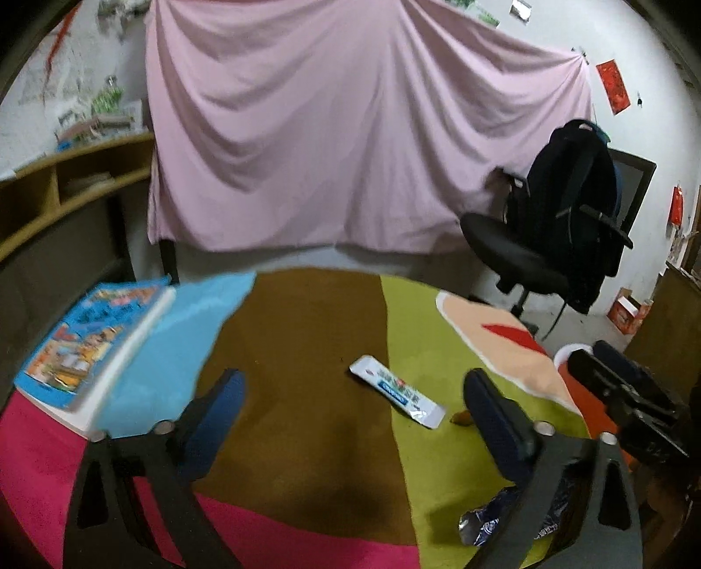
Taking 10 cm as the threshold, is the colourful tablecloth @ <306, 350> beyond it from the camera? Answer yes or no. Yes
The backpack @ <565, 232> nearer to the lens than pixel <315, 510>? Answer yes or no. No
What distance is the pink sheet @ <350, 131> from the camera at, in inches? 31.4
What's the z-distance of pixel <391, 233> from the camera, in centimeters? 101.0
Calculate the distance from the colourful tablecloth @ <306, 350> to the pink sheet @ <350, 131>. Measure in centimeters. 83.9
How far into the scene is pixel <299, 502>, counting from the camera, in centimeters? 11.1
